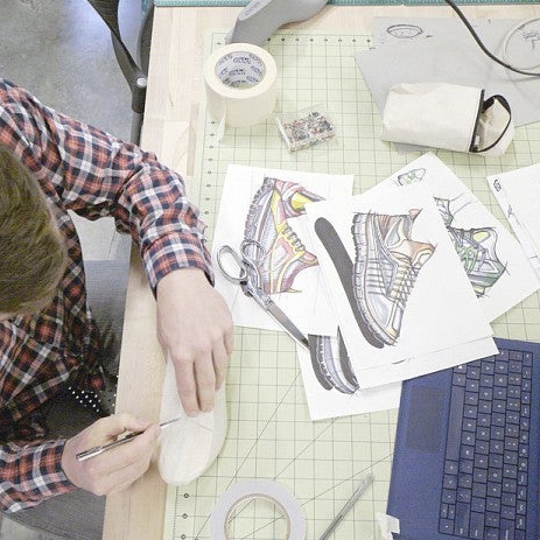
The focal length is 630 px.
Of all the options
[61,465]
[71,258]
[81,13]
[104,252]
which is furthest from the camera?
[81,13]

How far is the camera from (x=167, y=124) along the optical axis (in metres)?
1.05

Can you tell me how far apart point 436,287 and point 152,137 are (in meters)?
0.51

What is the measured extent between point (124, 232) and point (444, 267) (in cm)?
49

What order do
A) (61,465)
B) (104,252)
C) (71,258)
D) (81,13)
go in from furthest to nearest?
1. (81,13)
2. (104,252)
3. (71,258)
4. (61,465)

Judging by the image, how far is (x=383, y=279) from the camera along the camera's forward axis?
925 mm

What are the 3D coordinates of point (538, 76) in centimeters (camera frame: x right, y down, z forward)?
(46, -33, 109)

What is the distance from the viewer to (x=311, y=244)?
3.12 ft

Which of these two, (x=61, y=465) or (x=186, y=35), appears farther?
(x=186, y=35)

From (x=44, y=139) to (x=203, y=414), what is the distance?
425 millimetres

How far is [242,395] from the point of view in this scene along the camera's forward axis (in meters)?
0.86

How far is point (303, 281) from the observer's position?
3.04ft

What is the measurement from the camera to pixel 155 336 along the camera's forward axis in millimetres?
893

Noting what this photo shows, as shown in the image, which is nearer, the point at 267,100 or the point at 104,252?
the point at 267,100

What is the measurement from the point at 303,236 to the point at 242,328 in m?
0.17

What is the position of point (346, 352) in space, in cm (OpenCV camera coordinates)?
(11, 11, 88)

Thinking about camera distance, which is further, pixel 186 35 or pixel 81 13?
pixel 81 13

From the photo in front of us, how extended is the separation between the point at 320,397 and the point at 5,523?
107 centimetres

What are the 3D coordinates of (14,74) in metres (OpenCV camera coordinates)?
(-0.85, -0.65, 2.11)

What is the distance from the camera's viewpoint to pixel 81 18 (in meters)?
2.21

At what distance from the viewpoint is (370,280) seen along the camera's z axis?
0.92 meters

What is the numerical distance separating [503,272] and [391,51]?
0.44 metres

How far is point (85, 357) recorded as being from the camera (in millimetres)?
1055
